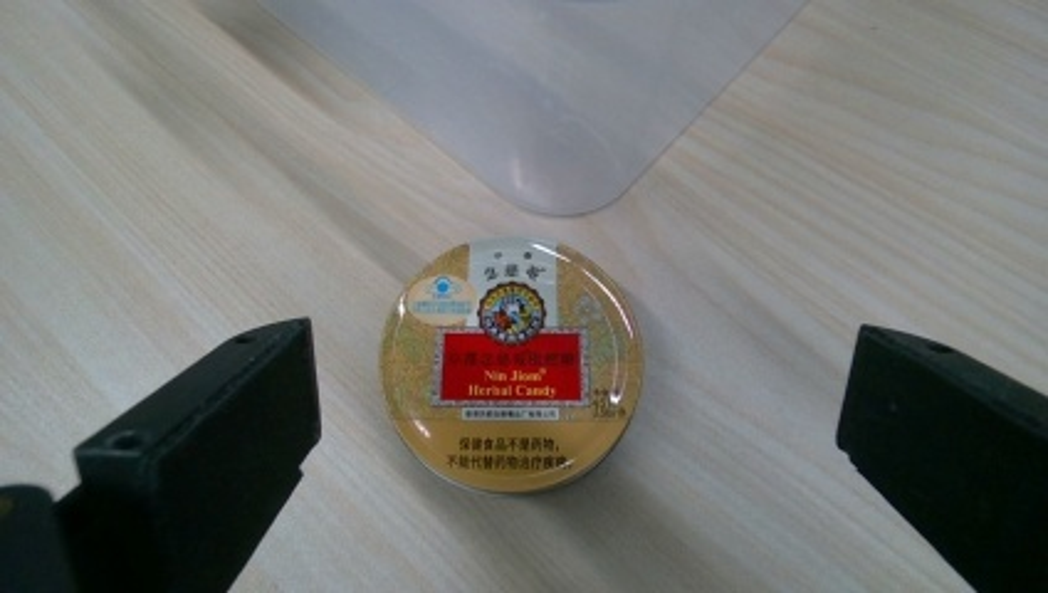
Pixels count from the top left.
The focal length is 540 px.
**Measure the width of the round candy tin from the image.**
68 millimetres.

**how far away is the round candy tin from the camera in this shot**
141 millimetres.

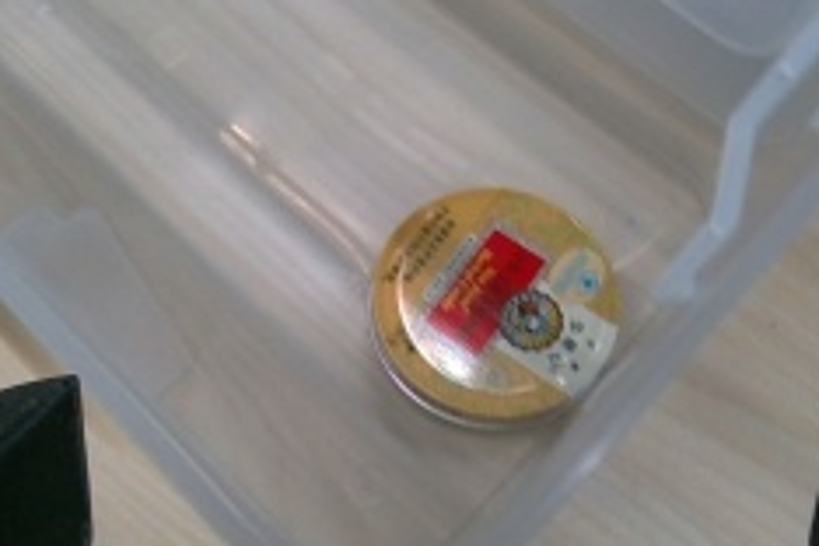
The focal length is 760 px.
**how far away is the round candy tin from the camera in this shot**
214 millimetres.

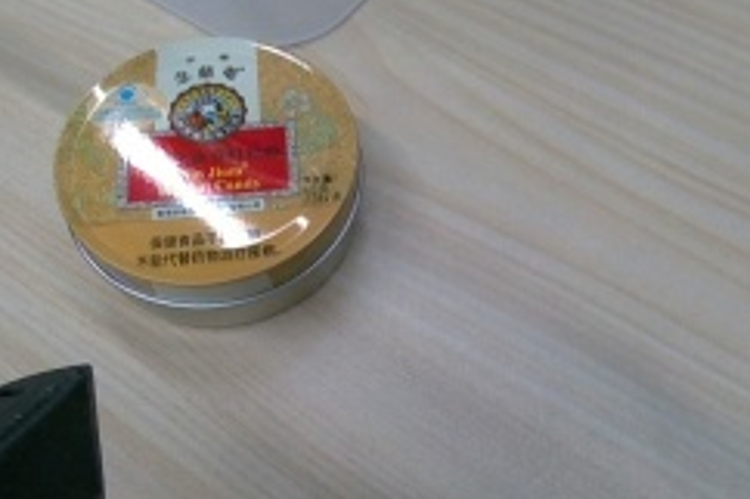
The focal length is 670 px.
**how far away is the round candy tin from the camera in this shot**
152 millimetres.

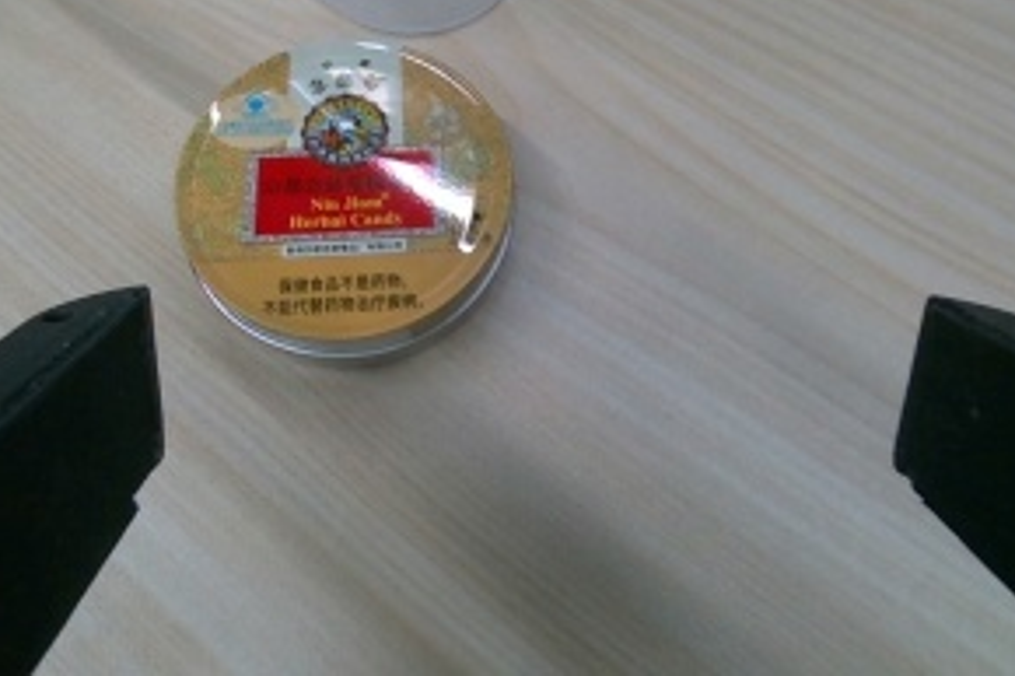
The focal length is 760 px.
**how far away is the round candy tin from the camera in this shot**
157 millimetres.

